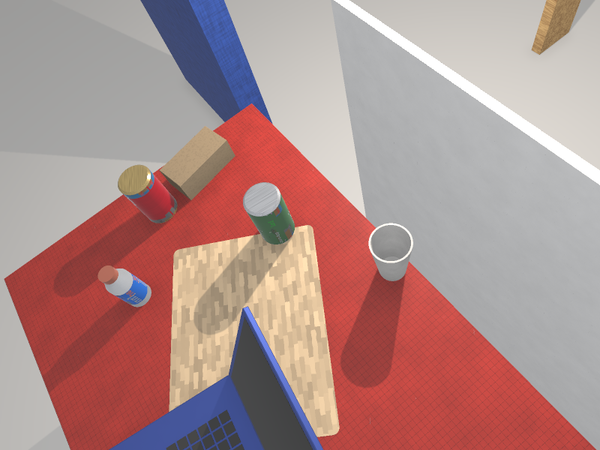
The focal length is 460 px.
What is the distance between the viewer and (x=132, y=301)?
842 mm

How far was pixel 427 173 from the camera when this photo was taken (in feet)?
3.738

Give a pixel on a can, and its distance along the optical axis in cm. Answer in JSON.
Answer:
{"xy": [147, 193], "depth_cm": 85.5}

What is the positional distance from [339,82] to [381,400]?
183.4 cm

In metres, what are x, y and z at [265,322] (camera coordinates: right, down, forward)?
(-0.061, 0.170, 0.803)

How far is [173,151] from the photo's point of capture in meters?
2.279

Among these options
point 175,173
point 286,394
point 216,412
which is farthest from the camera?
point 175,173

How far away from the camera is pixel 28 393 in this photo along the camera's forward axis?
1850 mm

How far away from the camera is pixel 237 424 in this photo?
0.725 m

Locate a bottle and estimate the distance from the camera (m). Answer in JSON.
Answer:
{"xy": [124, 286], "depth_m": 0.799}

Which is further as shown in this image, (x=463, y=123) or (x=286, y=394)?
(x=463, y=123)

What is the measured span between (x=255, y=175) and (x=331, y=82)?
4.829 feet

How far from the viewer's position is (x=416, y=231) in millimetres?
1475

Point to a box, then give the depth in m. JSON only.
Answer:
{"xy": [198, 163], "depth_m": 0.924}

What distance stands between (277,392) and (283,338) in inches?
8.65

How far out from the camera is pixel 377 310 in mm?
774

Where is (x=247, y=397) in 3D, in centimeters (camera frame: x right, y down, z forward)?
(-8.0, 26.0, 69.7)

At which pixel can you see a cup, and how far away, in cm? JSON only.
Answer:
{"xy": [391, 249], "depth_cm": 78.7}

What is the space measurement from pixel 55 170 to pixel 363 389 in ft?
7.260

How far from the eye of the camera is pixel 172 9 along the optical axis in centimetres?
161.1

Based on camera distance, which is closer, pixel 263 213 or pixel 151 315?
pixel 263 213
